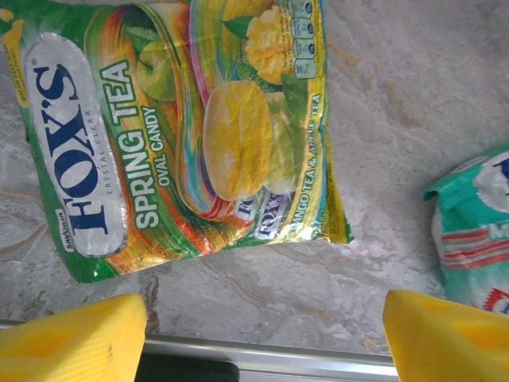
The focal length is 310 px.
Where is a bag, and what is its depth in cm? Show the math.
Position in the image: (176, 115)
Edge pixels: (30, 143), (327, 104)
Span in pixels = sqrt((327 - 30)^2 + (143 - 104)^2) = 300 px
Physical span ≈ 13.6 cm
Distance = focal length * physical span / span in pixels = 310 * 13.6 / 300 = 14.1 cm
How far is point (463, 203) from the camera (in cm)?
17.2
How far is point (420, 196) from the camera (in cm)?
19.7
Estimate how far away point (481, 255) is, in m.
0.17
